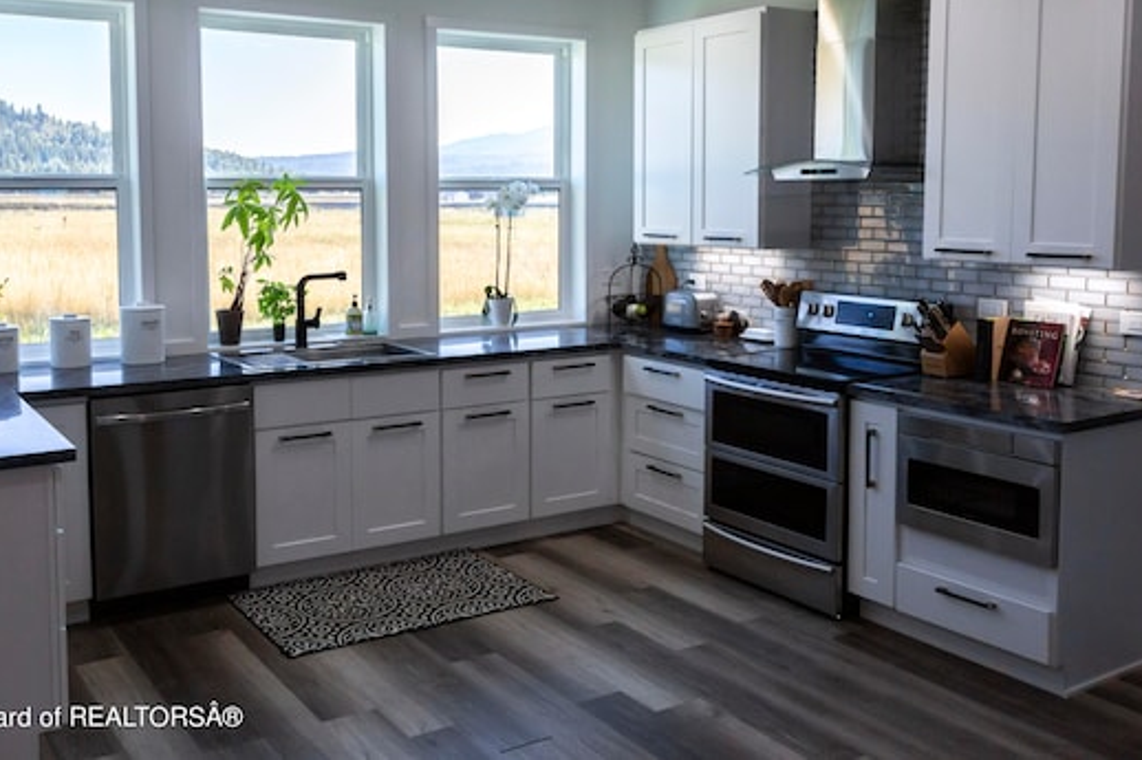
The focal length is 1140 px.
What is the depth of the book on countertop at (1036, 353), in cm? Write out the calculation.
Opposite edges: (1039, 320), (1028, 387)
Real size ≈ 23.7 cm
Size in pixels = sqrt((1039 - 1028)^2 + (387 - 320)^2) = 68 px
Depth = focal length * real size / size in pixels = 1140 * 23.7 / 68 = 397.3 cm
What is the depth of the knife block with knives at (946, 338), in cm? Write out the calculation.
Opposite edges: (944, 304), (944, 377)
Real size ≈ 27.0 cm
Size in pixels = 377 - 304 = 73 px
Depth = focal length * real size / size in pixels = 1140 * 27.0 / 73 = 421.6 cm
